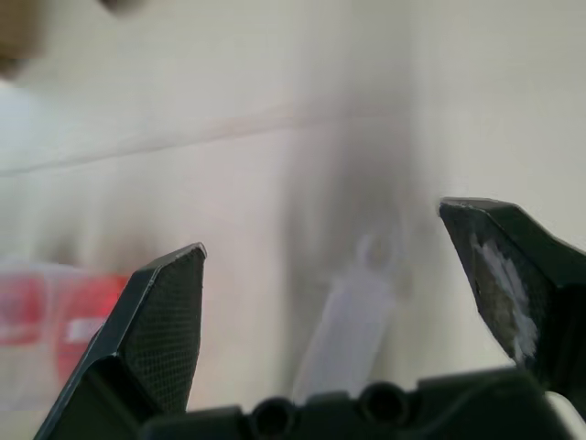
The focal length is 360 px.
How far back from the lens is the spot at x=146, y=283?
7.3 cm
What's the depth of the spot at x=503, y=285 in this frame?
7.1 cm
Who is nearer to the camera, the spot at x=157, y=263 or the spot at x=81, y=236?
The spot at x=157, y=263
Estimate the real-world distance between the spot at x=527, y=274 and the spot at x=487, y=280.
1.5 cm
Depth reading at the spot at x=487, y=280?
7.7 cm
depth from camera for the spot at x=527, y=274
6.3 cm
